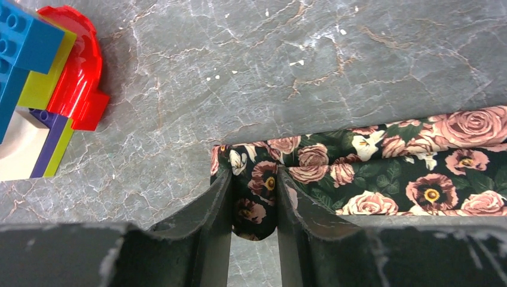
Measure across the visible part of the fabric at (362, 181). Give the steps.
True span: about 5.0 cm
Edges: (357, 128), (366, 214)
Span in pixels = sqrt((366 - 357)^2 + (214 - 128)^2) = 86 px
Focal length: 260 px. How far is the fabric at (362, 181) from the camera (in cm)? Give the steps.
Depth = focal length * true span / span in pixels = 260 * 5.0 / 86 = 15.1 cm
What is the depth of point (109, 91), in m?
0.217
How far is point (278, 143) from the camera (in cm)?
16.5
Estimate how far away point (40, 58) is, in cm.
16.4
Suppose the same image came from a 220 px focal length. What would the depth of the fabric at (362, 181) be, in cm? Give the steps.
Depth = focal length * true span / span in pixels = 220 * 5.0 / 86 = 12.8 cm
